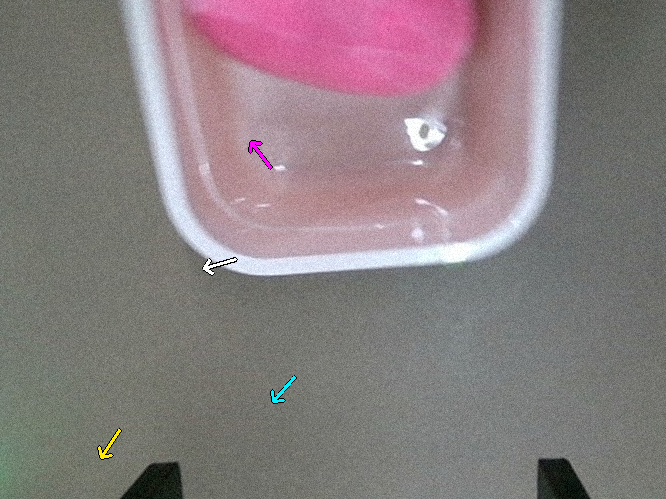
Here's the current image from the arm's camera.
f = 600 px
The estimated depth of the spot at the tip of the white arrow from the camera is 0.54 metres.
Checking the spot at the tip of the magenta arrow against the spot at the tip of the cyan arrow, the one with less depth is the spot at the tip of the magenta arrow.
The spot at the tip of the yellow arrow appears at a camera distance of 0.62 metres.
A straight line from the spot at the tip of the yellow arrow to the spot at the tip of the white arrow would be 0.23 metres long.
